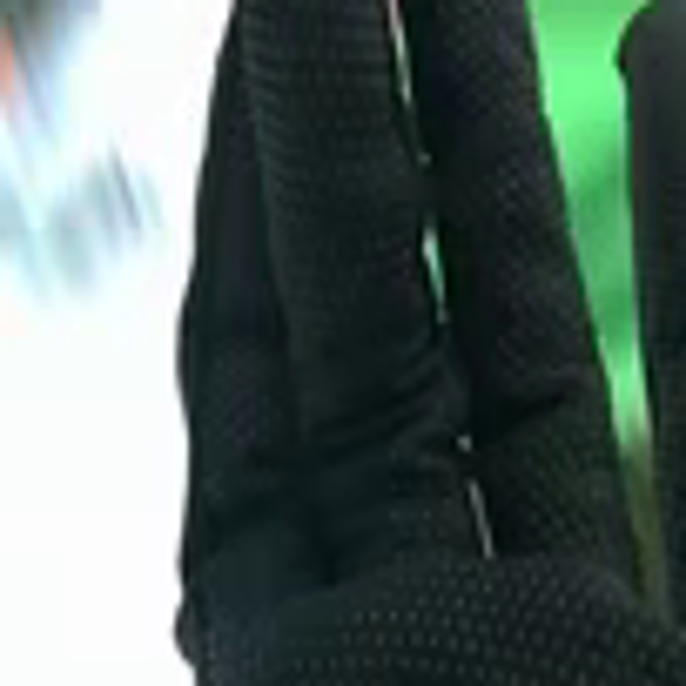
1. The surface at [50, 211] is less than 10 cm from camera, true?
no
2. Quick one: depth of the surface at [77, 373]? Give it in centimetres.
27.6 cm
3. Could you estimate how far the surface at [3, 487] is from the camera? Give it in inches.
9.8 in
